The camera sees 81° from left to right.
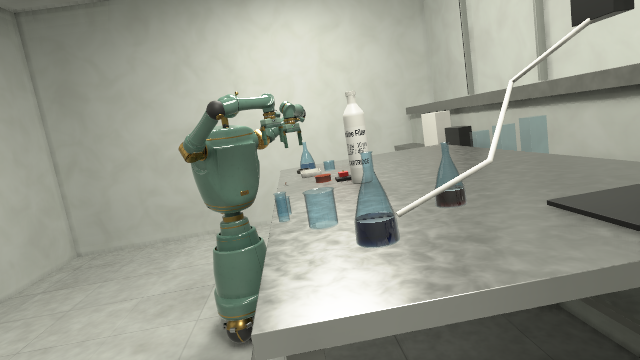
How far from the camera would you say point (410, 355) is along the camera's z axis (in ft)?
6.047

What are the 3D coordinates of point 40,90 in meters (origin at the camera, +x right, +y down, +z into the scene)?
(-3.353, -1.074, 4.521)

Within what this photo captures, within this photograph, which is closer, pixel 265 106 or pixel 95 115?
pixel 265 106

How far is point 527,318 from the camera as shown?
6.543 ft

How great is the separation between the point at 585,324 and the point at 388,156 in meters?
1.597

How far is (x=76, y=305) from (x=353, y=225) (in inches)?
121.74

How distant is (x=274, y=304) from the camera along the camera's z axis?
0.715m

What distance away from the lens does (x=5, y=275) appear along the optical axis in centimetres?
364.0

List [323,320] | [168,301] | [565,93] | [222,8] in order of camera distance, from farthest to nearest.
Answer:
1. [222,8]
2. [168,301]
3. [565,93]
4. [323,320]

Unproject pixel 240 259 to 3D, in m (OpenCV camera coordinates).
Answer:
(-0.459, 0.459, 2.174)

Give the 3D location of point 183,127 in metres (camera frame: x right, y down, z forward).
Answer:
(-1.708, -0.657, 4.716)

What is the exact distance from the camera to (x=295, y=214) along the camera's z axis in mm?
1441

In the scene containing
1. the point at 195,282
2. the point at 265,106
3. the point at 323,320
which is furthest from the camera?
the point at 195,282

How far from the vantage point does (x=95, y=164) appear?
184.43 inches

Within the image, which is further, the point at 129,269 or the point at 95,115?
the point at 95,115

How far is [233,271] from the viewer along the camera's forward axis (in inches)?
85.43

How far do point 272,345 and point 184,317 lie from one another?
230.0cm

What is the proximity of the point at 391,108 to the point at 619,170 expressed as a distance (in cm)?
368.8

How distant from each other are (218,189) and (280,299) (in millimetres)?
1443

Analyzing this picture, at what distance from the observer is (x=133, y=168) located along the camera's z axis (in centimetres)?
472.9

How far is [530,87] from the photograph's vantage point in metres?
2.367

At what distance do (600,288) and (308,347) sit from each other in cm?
52.1

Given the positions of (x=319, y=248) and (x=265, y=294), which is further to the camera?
(x=319, y=248)
